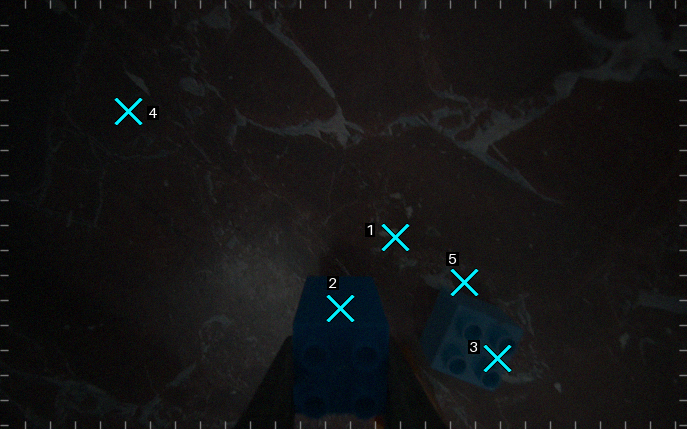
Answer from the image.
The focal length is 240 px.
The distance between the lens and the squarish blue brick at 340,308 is 3.4 inches.
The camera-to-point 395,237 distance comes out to 4.9 inches.
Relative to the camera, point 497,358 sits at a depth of 4.4 inches.
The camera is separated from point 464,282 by 5.0 inches.
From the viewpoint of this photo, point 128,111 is 4.8 inches away.
